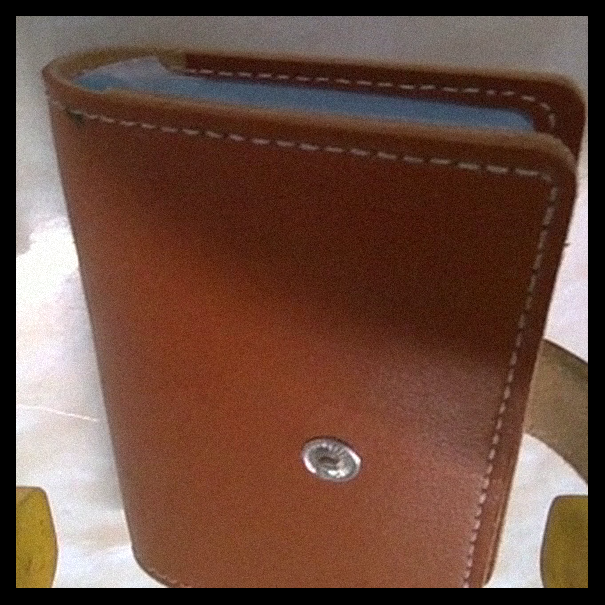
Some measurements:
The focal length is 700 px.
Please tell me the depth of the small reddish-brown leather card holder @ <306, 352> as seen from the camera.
The depth is 4 inches.
